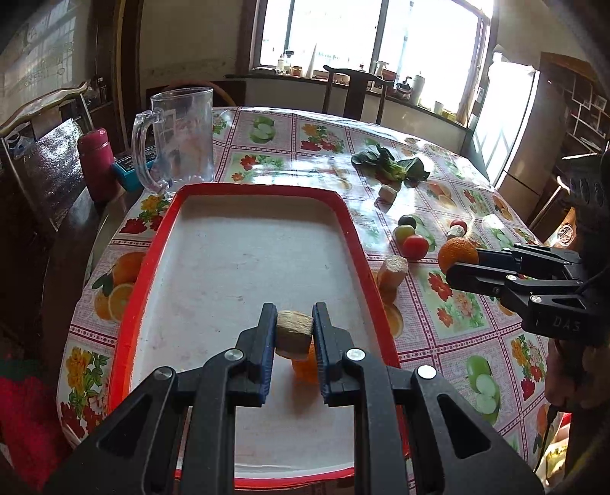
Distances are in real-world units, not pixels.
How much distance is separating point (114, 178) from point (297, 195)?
333 mm

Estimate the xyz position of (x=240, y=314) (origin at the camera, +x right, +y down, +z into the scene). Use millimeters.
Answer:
(-45, 56, 193)

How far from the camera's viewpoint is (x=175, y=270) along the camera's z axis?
0.213 metres

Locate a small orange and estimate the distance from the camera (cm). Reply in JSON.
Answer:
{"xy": [306, 366], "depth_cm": 14.4}

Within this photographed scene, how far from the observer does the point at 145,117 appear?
18.0 centimetres

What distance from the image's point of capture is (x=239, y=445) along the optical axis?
117 mm

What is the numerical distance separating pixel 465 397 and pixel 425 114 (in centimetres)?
184.3

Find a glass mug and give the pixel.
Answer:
[179, 141]

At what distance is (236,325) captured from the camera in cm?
18.5

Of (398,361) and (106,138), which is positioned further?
(106,138)

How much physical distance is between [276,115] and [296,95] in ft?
3.795

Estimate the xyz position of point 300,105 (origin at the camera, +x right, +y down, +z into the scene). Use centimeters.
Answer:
(4.9, -97.8, 137.9)

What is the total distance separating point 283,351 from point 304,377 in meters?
0.058

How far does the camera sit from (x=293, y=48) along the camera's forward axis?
1.183m

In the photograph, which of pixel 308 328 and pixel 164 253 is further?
pixel 164 253

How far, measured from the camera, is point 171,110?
0.664ft

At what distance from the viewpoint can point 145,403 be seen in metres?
0.052

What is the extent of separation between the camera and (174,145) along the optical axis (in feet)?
0.784

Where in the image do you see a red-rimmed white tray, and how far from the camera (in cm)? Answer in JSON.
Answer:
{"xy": [152, 267], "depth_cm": 19.3}
